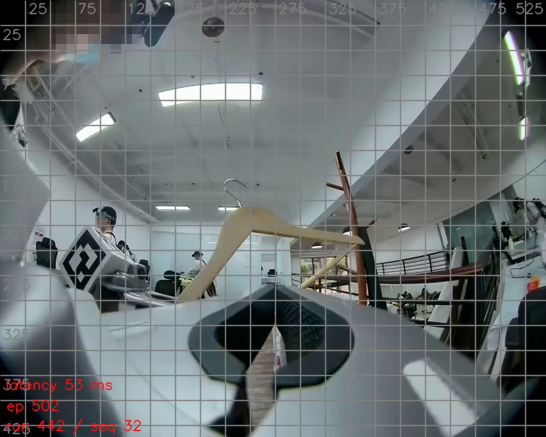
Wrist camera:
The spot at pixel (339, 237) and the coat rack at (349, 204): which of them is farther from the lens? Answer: The coat rack at (349, 204).
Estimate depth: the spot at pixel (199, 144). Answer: 2.68 m.
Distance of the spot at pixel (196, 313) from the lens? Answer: 0.05 m.
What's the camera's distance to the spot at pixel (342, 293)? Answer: 1.75 m.
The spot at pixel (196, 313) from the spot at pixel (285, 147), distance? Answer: 3.29 m.
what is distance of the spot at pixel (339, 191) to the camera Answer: 1.91 m.
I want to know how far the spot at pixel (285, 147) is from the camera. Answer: 2.88 m.
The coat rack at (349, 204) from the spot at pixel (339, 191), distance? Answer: 1.56 m.
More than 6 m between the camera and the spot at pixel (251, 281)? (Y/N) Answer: N.
